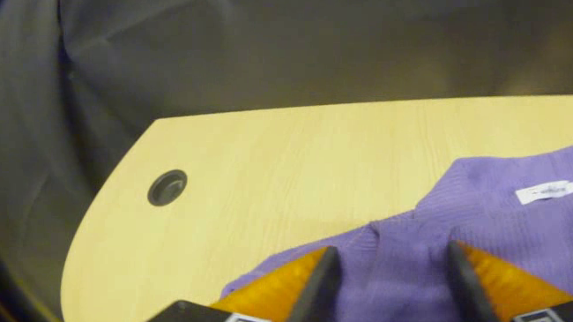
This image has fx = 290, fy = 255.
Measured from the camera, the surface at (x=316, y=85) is 362 mm away.
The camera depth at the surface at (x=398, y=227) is 178 mm.
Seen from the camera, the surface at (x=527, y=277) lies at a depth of 77 mm.
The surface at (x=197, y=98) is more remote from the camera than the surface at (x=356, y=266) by 291 mm.
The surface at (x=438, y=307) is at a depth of 125 mm.
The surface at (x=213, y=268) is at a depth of 233 mm.
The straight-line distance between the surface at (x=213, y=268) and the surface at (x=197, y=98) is 326 mm.
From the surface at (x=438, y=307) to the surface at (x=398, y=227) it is 70 mm.
